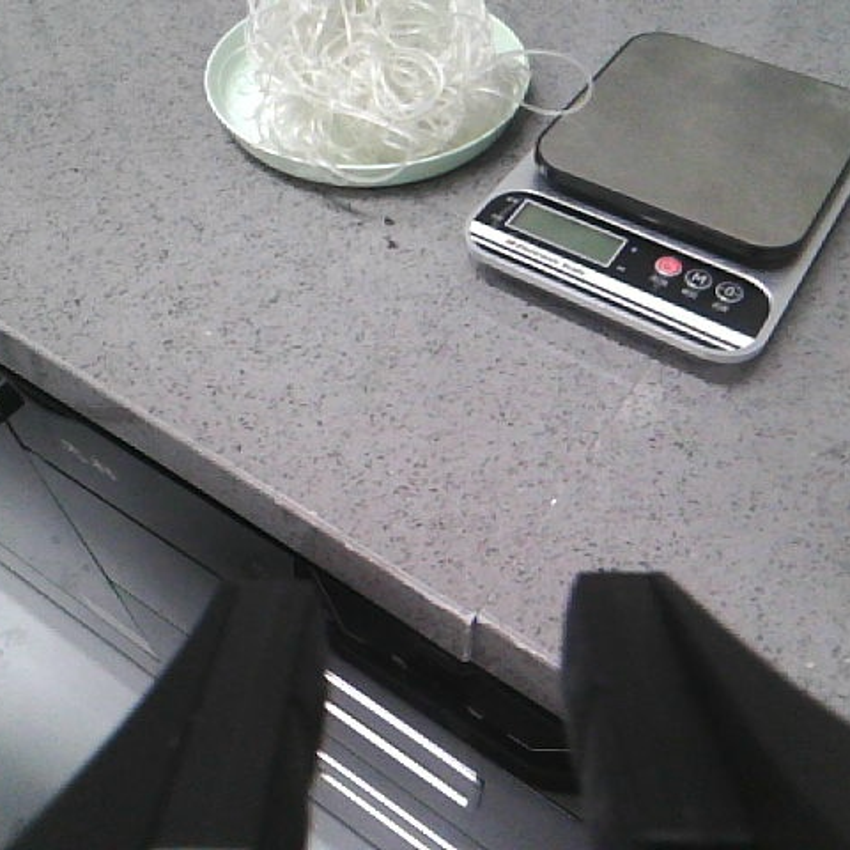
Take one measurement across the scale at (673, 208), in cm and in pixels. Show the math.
Actual size ≈ 14.0 cm
Edges: (552, 125), (820, 245)
Apparent size = √((820 − 552)² + (245 − 125)²) = 294 px
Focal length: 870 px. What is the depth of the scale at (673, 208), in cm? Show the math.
Distance = focal length × actual size ÷ apparent size = 870 × 14.0 ÷ 294 = 41.4 cm
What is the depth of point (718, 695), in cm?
8.6
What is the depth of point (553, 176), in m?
0.42
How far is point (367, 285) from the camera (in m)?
0.42
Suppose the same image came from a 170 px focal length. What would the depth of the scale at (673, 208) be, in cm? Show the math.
Distance = focal length × actual size ÷ apparent size = 170 × 14.0 ÷ 294 = 8.1 cm
